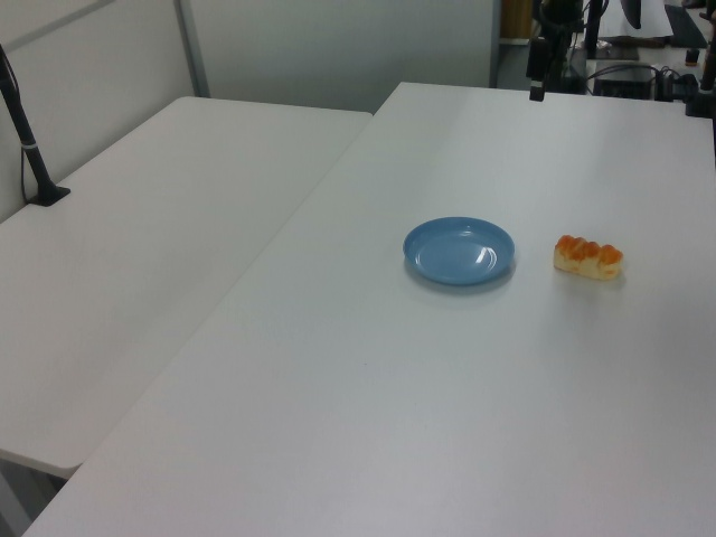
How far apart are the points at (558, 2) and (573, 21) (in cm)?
4.0
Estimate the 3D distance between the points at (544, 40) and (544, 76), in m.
0.052
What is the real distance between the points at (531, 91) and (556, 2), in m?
0.132
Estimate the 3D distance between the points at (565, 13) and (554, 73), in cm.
14.5
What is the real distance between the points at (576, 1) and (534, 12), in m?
0.062
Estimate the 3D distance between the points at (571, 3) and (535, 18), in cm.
5.5
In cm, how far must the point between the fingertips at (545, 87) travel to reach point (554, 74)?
4.4
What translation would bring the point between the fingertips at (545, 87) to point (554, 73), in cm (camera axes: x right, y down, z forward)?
2.1, -3.0, 2.4
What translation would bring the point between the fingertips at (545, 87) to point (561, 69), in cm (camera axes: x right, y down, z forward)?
3.0, -3.3, 1.5
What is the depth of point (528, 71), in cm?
102.1
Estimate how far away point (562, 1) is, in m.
0.978
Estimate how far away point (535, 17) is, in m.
1.013
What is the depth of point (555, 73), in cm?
112.3
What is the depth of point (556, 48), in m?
1.026
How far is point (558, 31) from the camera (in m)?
1.027
